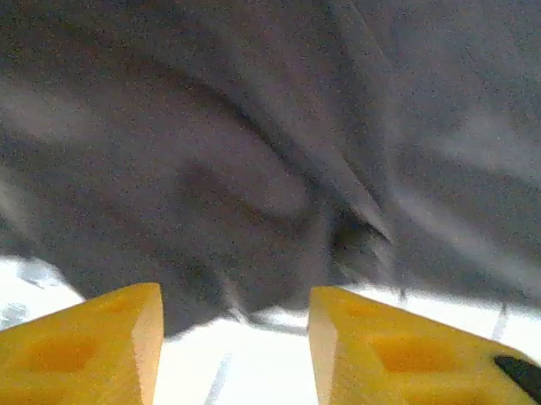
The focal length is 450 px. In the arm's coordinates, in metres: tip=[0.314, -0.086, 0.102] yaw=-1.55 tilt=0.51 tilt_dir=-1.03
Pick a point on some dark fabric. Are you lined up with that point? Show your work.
Dark fabric: pixel (222, 81)
Spot straight below the gripper: (134, 189)
Gap right in the image ≈ 0.038 m
Gap up in the image ≈ 0.038 m
Image right, in the arm's axes = (cos(yaw), sin(yaw)) = (cos(-1.55), sin(-1.55)) = (0.021, -1.000)
Image up, in the arm's axes = (-sin(yaw), cos(yaw)) = (1.000, 0.021)
Move = gap right · image right + gap up · image up = 0.038 · (0.021, -1.000) + 0.038 · (1.000, 0.021) = (0.039, -0.037) m
Target = tip + move = (0.314, -0.086) + (0.039, -0.037) = (0.353, -0.123) m
Length of the move = √(0.039² + (-0.037)²) = 0.054 m
Lined up (within 0.02 m)? 0.054 ≥ 0.02, so no
